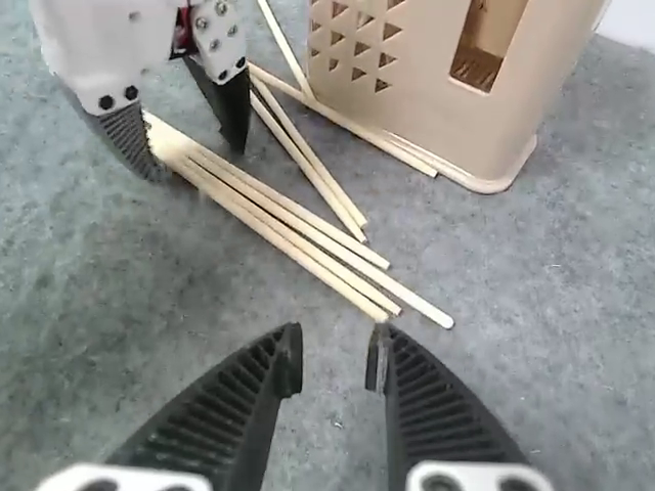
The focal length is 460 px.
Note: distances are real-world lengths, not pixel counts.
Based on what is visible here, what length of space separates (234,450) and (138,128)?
16.2 centimetres

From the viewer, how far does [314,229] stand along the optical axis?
233mm

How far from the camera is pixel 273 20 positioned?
0.340m

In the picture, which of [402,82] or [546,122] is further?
[546,122]

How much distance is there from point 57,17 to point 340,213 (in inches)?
5.60

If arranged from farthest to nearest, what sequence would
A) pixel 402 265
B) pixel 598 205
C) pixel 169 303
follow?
pixel 598 205 → pixel 402 265 → pixel 169 303

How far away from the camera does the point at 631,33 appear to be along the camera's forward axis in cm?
37.1

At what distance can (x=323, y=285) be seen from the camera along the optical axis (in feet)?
0.719

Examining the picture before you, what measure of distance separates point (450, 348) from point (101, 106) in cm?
17.5

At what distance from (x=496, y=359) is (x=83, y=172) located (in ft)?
0.746

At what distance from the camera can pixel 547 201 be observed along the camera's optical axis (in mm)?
264

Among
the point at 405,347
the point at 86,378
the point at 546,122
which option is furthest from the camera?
the point at 546,122

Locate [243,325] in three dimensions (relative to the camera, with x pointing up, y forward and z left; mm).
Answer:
(-35, 204, 42)

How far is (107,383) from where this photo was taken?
185mm

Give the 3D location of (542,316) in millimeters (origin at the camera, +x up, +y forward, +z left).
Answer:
(-33, 219, -98)

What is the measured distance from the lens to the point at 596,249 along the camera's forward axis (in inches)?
9.71

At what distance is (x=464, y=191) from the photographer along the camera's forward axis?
10.33 inches

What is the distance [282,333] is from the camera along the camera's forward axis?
12.4 cm

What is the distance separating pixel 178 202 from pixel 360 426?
14.3cm

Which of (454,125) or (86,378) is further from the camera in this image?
(454,125)

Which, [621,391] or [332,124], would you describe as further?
[332,124]

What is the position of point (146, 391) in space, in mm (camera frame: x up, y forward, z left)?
(-58, 185, 76)

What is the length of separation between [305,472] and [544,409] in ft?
0.336
